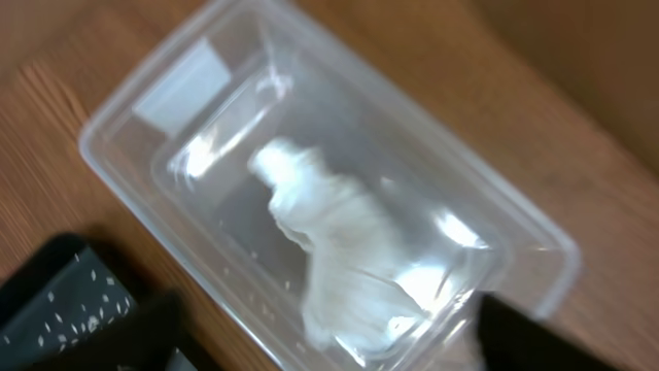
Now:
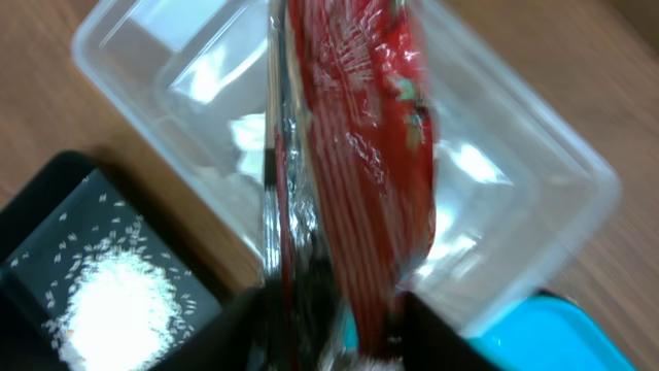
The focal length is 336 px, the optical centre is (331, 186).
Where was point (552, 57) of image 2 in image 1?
[513, 131]
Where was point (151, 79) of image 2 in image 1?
[148, 161]
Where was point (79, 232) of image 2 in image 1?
[65, 313]
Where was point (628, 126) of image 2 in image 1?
[588, 190]
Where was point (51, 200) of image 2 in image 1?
[41, 280]
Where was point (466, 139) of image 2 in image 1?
[447, 208]
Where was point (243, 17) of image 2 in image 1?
[235, 103]
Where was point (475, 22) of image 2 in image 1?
[442, 102]
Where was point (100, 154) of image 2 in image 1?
[95, 232]
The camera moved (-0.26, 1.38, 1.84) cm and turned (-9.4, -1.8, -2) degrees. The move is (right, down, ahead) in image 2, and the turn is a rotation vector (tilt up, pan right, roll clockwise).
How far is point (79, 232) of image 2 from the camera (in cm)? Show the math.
Same point in image 1: (65, 313)
Lens distortion: small
With the camera's turn undone = (65, 313) rotated by (9.4, 1.8, 2) degrees = (90, 243)
Shift in x = 90 - 79 = 11 px
Pixels from centre = 90 - 331 = -241 px
Depth = (focal length * move right - pixels from centre * move ahead) / shift = (336 * (-0.26) - (-241) * 1.84) / 11 = (-87.36 - (-443.44)) / 11 = 356.08 / 11 = 32.4 cm
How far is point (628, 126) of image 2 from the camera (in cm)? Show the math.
Same point in image 1: (588, 190)
Lens distortion: small
With the camera's turn undone = (588, 190) rotated by (9.4, 1.8, 2) degrees = (608, 143)
Shift in x = 608 - 628 = -20 px
Pixels from centre = 608 - 331 = 277 px
Depth = (focal length * move right - pixels from centre * move ahead) / shift = (336 * (-0.26) - 277 * 1.84) / (-20) = (-87.36 - 509.68) / (-20) = -597.04 / (-20) = 29.9 cm
